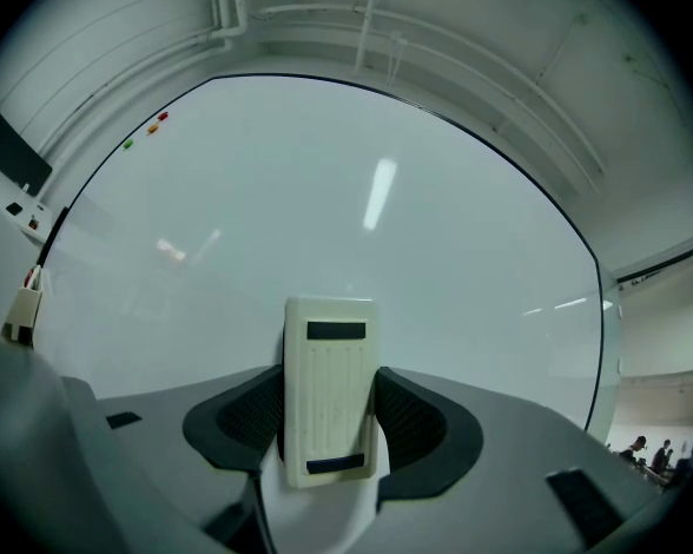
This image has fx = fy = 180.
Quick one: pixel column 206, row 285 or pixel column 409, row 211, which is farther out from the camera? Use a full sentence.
In terms of distance to the camera, between pixel column 409, row 211 and pixel column 206, row 285 the larger belongs to pixel column 409, row 211.
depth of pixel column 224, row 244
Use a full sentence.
The camera's distance to pixel column 224, row 244 comes out to 131 mm.
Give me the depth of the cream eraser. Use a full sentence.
From the lens, the cream eraser is about 79 mm away.
